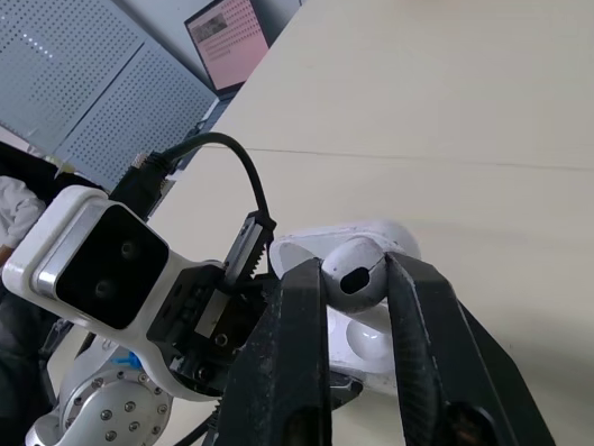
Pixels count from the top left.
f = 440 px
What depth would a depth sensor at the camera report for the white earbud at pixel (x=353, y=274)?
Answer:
94 mm.
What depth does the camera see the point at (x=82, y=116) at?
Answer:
The point at (x=82, y=116) sits about 1270 mm away.
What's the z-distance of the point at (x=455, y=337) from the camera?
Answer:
About 67 mm from the camera.
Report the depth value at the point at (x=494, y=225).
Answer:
Roughly 267 mm.
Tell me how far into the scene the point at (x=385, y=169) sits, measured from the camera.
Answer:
Roughly 371 mm.
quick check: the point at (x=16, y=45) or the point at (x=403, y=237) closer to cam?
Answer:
The point at (x=403, y=237) is closer.
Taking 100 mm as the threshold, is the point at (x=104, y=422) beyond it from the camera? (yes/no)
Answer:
Yes.
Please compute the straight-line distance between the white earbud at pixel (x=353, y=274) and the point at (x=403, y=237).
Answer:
About 41 mm apart.
